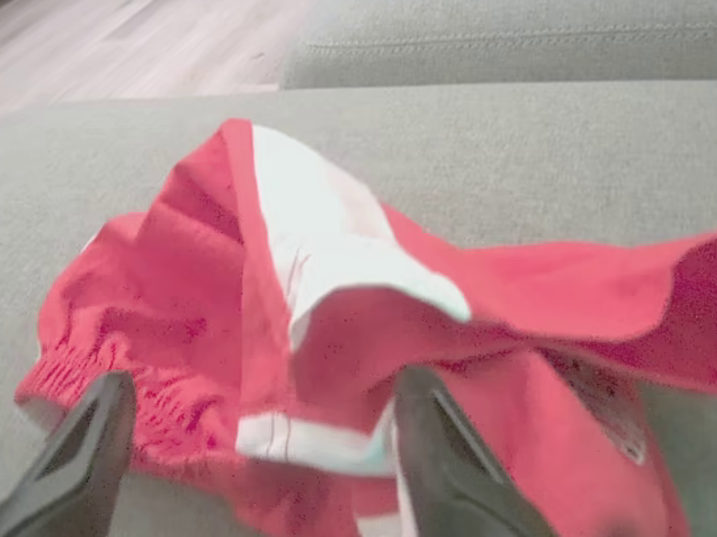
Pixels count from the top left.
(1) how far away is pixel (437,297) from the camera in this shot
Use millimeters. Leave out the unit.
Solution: 121
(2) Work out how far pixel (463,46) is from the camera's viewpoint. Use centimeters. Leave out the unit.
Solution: 56.9
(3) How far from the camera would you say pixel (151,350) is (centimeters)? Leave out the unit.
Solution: 21.5
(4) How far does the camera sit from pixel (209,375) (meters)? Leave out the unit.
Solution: 0.206
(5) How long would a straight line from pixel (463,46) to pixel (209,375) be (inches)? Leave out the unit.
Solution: 17.4
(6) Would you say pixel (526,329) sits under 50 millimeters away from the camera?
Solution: nope
